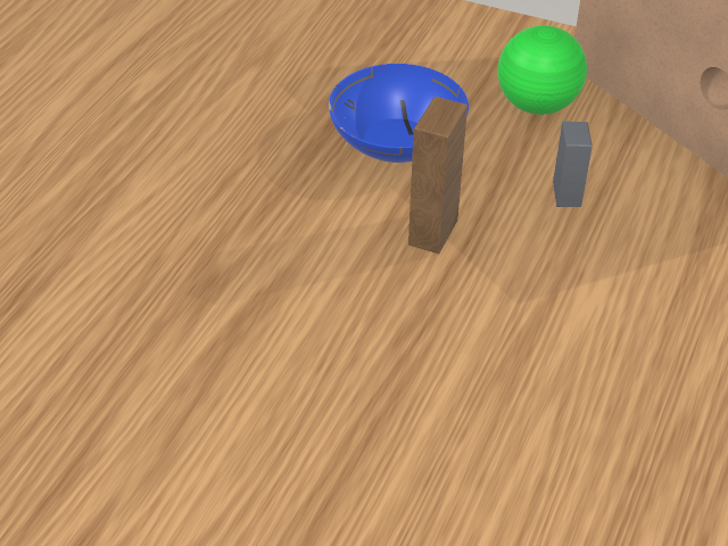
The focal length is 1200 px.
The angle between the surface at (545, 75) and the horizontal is 62 deg.
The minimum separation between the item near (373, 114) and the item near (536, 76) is 1.3 inches.
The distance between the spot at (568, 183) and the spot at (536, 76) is 3.5 inches.
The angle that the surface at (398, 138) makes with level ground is 0 deg.
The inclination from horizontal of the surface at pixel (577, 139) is 1 deg.
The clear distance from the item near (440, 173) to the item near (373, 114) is 1.0 inches.
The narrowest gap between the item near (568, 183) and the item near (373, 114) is 2.5 inches.
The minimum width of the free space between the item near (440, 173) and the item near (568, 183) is 2.6 inches.
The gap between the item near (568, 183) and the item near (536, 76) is 2.1 inches.
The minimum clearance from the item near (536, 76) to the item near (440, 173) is 4.3 inches.
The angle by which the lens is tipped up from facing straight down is 45 deg.
